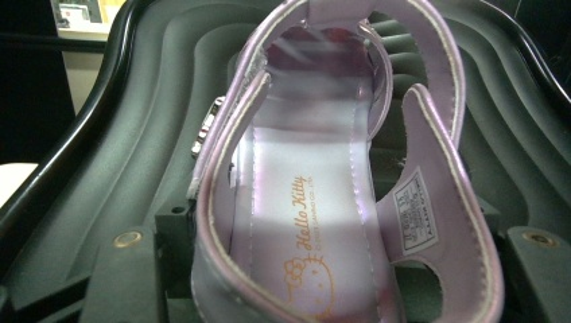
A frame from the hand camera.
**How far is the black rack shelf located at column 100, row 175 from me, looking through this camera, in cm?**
Roughly 12.3 cm.

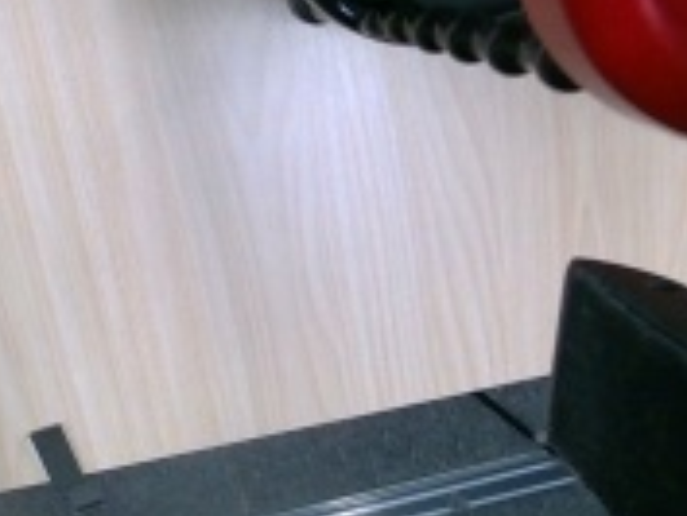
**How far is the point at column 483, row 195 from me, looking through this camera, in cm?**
Roughly 51.5 cm.

